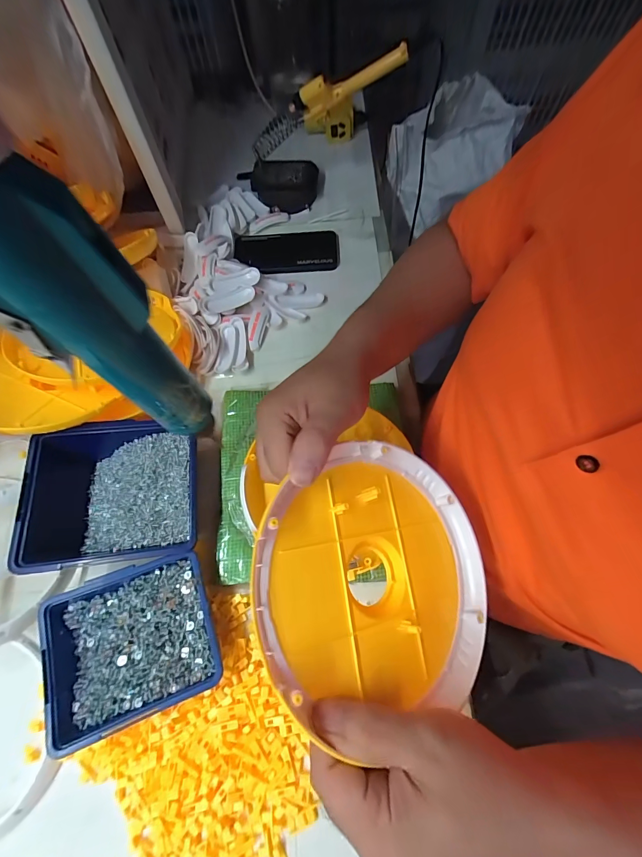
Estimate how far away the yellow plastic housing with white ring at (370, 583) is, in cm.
23.7
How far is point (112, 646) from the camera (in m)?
0.297
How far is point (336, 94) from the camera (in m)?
0.440
